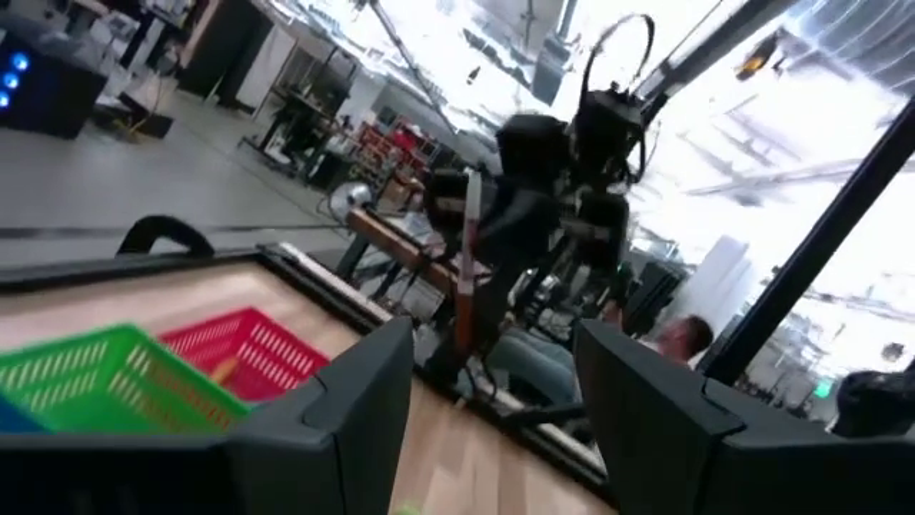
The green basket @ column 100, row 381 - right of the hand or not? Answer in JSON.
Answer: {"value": false}
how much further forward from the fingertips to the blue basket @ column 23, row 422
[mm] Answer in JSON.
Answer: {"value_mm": 108}
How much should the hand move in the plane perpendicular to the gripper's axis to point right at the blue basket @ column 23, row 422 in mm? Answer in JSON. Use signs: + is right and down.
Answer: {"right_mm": -248, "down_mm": 111}
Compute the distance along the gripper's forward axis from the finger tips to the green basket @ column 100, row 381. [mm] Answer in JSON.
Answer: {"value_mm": 204}
